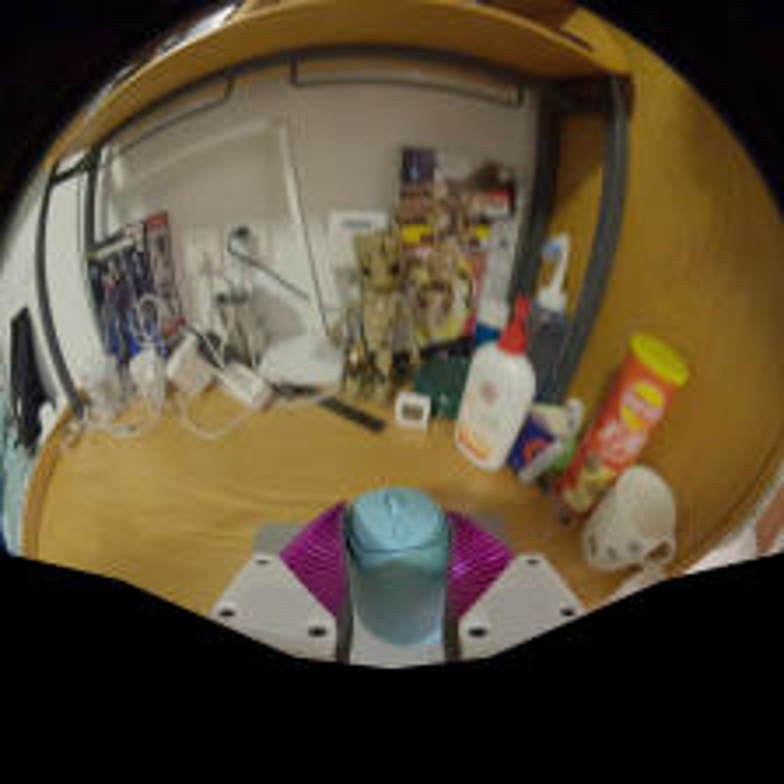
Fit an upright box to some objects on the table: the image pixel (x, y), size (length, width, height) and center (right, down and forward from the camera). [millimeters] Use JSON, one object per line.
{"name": "small white digital clock", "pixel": [411, 411], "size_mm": [48, 19, 41], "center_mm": [28, 27, 405]}

